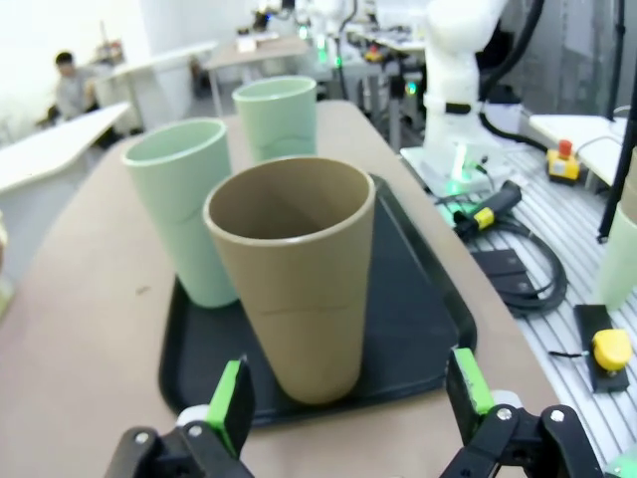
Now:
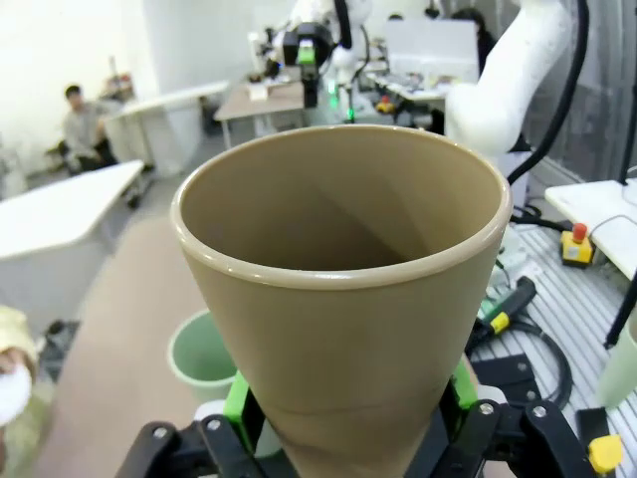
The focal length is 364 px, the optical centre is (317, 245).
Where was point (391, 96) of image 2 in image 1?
[379, 47]
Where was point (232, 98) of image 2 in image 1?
[220, 51]
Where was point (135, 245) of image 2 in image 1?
[116, 157]
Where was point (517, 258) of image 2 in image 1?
[500, 170]
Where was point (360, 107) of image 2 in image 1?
[348, 56]
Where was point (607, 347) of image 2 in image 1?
[600, 241]
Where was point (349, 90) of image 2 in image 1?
[337, 39]
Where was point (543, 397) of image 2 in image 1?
[536, 289]
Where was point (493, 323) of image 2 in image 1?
[476, 217]
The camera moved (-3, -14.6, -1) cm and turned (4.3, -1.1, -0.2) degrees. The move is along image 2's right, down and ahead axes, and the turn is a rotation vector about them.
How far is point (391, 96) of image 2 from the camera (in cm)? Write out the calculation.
Match in image 1: (379, 47)
Lens distortion: too large to triangulate
Depth by eye ≈ 208.1 cm
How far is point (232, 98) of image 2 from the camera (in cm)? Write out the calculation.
Match in image 1: (220, 51)
Lens distortion: too large to triangulate
Depth by eye ≈ 225.9 cm
